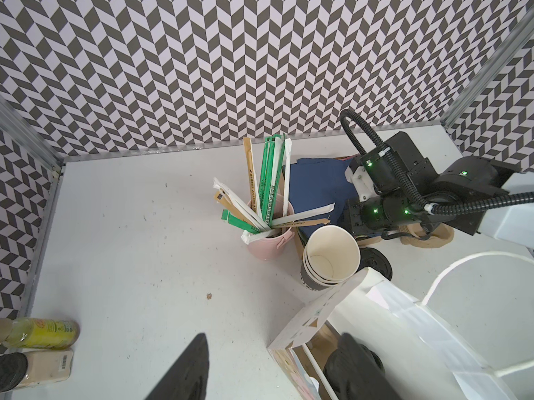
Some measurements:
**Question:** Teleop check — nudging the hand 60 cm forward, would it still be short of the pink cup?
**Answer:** Nope

